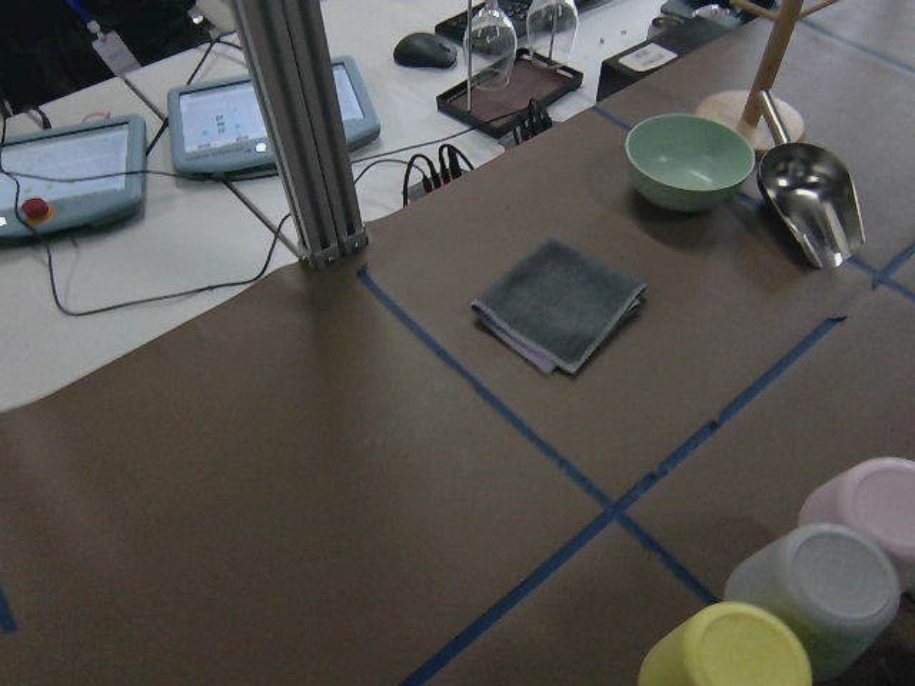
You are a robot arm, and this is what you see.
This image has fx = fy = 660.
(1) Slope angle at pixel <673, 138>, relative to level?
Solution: 51°
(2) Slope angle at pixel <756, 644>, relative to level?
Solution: 9°
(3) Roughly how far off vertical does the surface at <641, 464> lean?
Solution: 90°
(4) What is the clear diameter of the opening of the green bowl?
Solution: 12 centimeters
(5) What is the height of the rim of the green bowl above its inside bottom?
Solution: 4 centimeters
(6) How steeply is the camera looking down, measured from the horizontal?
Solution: 52°
